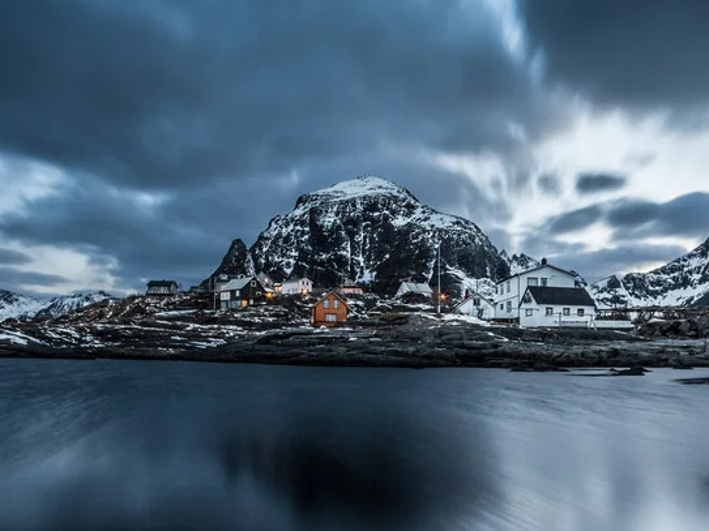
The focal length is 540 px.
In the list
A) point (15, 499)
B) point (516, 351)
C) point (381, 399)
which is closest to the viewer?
point (15, 499)

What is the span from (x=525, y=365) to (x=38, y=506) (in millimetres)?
35253

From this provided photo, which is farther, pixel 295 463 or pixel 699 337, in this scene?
pixel 699 337

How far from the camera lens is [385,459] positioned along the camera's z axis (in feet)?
40.5

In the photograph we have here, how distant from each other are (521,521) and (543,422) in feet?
31.4

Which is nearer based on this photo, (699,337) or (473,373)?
(473,373)

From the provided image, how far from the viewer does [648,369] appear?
37297 millimetres

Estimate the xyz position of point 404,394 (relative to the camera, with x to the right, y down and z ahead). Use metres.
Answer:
(2.29, 5.62, 24.16)

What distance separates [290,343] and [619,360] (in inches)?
1091

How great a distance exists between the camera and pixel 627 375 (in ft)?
108

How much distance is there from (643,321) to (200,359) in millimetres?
54568

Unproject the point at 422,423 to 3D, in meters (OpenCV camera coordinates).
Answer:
(2.17, 4.82, 17.02)

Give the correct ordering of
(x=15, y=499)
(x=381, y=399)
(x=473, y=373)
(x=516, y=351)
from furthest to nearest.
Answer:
(x=516, y=351)
(x=473, y=373)
(x=381, y=399)
(x=15, y=499)

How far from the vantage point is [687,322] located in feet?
182

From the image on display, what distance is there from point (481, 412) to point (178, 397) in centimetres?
1243

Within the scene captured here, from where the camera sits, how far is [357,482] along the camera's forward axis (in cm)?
1043

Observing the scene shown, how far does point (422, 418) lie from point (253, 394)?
8.92m

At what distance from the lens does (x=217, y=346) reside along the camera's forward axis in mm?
51673

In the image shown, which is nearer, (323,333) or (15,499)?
(15,499)

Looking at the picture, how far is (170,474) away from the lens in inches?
428

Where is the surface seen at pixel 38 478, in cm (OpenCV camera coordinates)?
(-579, 389, 1081)

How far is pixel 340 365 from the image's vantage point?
41176mm

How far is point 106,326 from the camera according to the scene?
71080 mm
